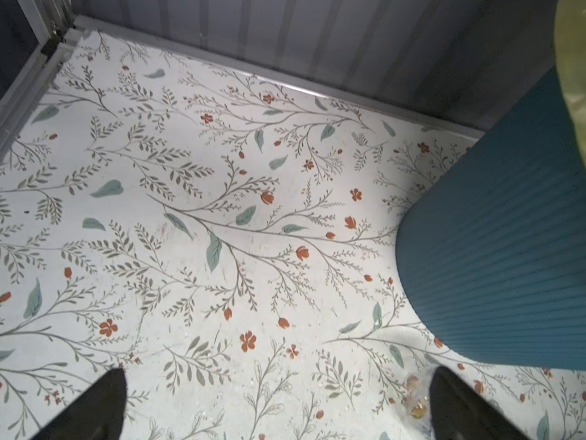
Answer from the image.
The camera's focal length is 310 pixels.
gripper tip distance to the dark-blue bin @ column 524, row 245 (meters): 0.206
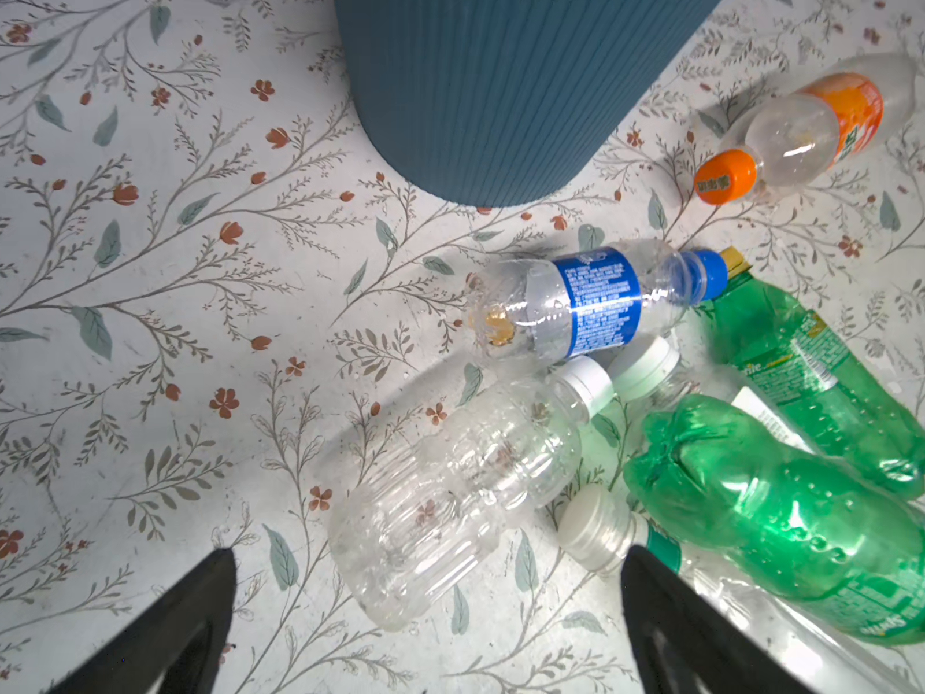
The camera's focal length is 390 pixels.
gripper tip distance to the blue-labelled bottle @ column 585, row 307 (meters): 0.159
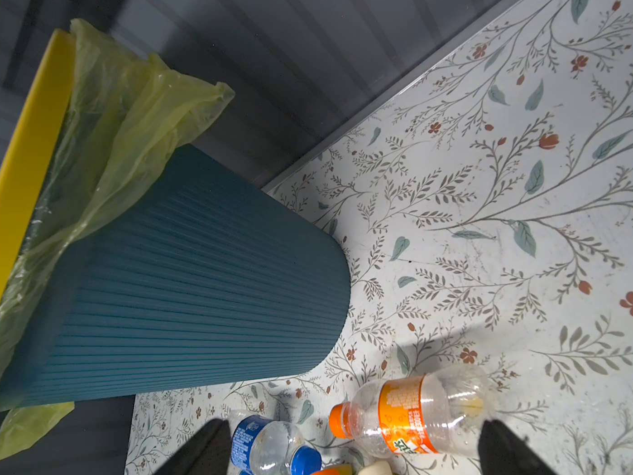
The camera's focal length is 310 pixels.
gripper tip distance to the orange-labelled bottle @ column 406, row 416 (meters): 0.169
